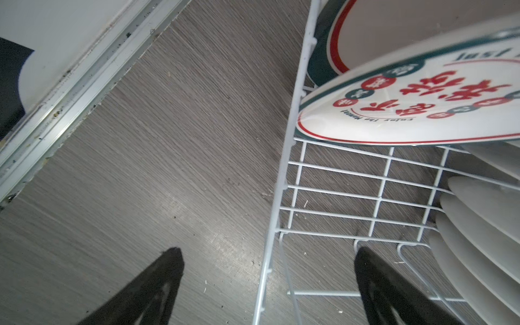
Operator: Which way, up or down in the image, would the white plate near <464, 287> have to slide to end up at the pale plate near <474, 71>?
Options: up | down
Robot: up
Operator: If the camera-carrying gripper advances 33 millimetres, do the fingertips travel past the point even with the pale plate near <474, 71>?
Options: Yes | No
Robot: Yes
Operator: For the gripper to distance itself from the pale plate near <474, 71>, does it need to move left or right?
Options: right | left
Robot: left
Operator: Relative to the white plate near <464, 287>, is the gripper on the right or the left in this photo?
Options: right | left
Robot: left
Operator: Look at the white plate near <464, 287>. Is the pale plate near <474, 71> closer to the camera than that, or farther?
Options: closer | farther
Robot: closer
